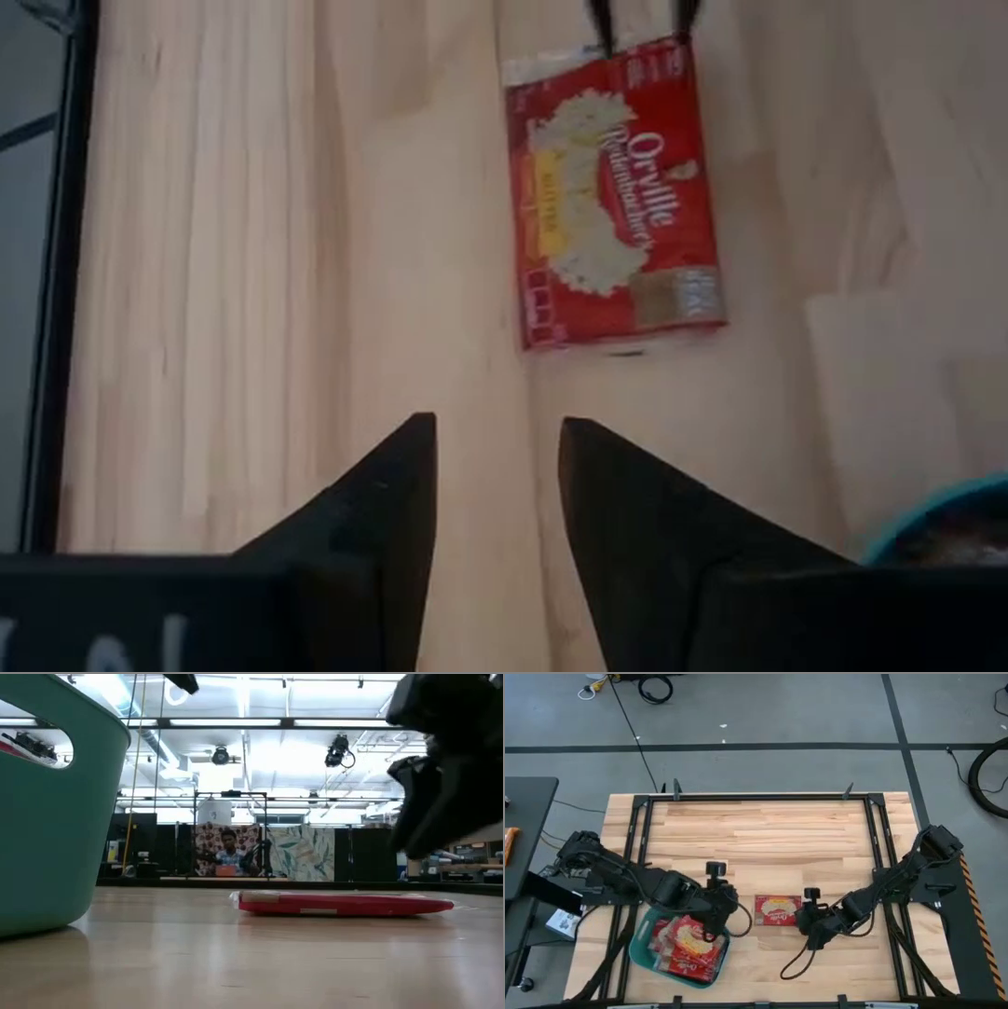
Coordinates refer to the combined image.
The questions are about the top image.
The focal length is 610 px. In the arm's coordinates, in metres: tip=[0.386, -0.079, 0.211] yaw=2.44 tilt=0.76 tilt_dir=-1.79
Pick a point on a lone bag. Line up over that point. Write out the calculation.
Lone bag: at (617, 194)
Going straight down, the gripper lands at: (652, 502)
Gap right in the picture: about 0.002 m
Gap up in the picture: about 0.155 m
Picture right, in the arm's axes = (cos(yaw), sin(yaw)) = (cos(2.44), sin(2.44)) = (-0.764, 0.645)
Picture up, in the arm's axes = (-sin(yaw), cos(yaw)) = (-0.645, -0.764)
Move = gap right * picture right + gap up * picture up = 0.002 * (-0.764, 0.645) + 0.155 * (-0.645, -0.764) = (-0.102, -0.117) m
Goal = tip + move = (0.386, -0.079) + (-0.102, -0.117) = (0.284, -0.196) m
Distance to move = sqrt((-0.102)^2 + (-0.117)^2) = 0.155 m
Lined up before moving (within 0.02 m)? 0.155 >= 0.02, so no
